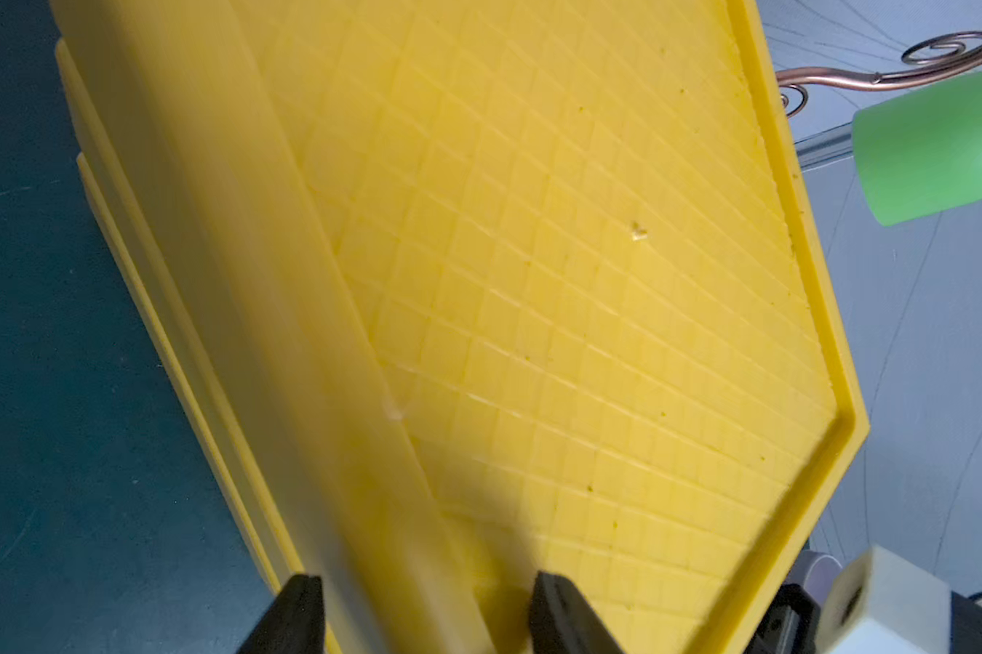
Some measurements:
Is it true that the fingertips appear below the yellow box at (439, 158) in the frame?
Yes.
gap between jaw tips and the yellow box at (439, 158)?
3.1 inches.
